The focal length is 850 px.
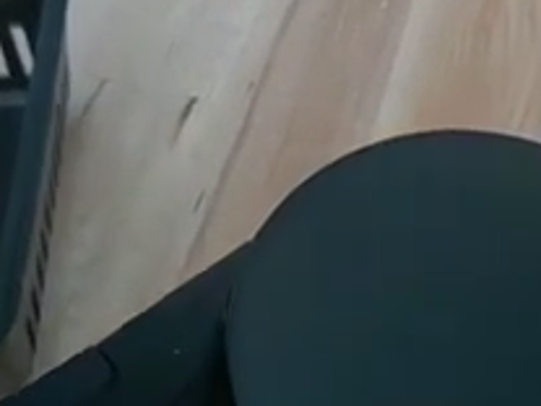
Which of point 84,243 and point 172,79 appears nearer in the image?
point 84,243

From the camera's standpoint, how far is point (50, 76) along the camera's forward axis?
0.168m

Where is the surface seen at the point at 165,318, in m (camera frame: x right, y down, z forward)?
(-0.010, 0.011, 0.083)

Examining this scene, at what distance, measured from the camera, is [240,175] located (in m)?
0.216

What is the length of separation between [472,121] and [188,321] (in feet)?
0.506

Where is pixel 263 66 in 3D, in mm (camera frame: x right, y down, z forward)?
(-1, -39, 236)

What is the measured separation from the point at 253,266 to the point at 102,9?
191 mm

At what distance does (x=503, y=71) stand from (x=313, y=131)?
57mm

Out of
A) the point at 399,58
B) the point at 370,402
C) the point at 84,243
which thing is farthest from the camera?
the point at 399,58

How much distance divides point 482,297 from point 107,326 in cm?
13.3

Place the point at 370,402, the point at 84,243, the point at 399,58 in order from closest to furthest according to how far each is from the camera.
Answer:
the point at 370,402
the point at 84,243
the point at 399,58

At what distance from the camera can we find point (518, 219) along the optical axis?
80mm

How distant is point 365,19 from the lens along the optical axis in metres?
0.244

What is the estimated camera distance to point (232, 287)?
3.17 inches

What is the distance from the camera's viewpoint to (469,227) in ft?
0.263

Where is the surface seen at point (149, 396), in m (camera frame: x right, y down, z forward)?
(-0.009, 0.015, 0.068)

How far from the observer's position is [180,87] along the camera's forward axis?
0.768ft

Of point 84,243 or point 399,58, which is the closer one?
point 84,243

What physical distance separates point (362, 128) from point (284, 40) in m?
0.040

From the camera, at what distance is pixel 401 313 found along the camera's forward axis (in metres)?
0.076

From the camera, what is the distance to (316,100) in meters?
0.228
